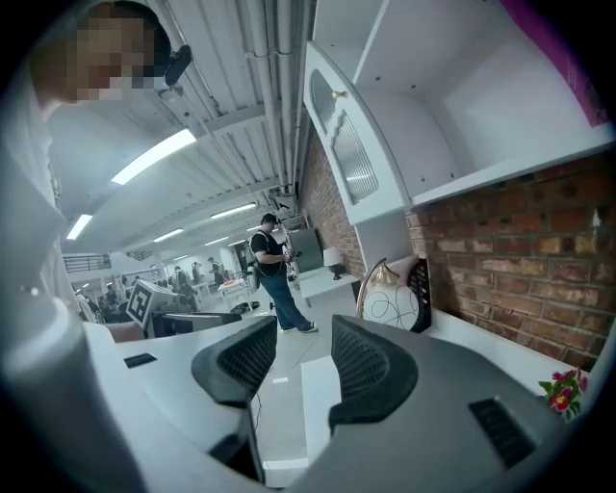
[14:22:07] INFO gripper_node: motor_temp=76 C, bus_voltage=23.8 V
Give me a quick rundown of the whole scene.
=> It's a wrist or gripper view with dark ribbed jaws in front, inside a large bright room with ceiling strip lights and exposed pipes. On the right there's a white cabinet mounted on a brick wall above a white counter with some flowers. A person in a dark top and cap stands further back, and another person is close by on the left.
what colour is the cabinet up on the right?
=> White
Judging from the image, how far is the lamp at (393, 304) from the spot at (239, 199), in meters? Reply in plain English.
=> 3.73 meters or so.
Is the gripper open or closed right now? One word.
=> Open
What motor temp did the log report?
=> The log reported a motor temp of 76 C.
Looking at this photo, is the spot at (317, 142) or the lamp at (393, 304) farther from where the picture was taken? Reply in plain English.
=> The spot at (317, 142) is further away.
